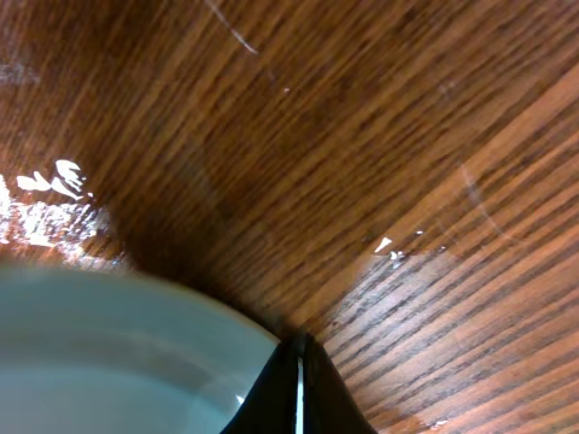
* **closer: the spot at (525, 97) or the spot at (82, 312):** The spot at (525, 97).
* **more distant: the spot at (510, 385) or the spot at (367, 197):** The spot at (510, 385).
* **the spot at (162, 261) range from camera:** 8 cm.
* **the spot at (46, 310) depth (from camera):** 9 cm.
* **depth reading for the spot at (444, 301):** 8 cm.
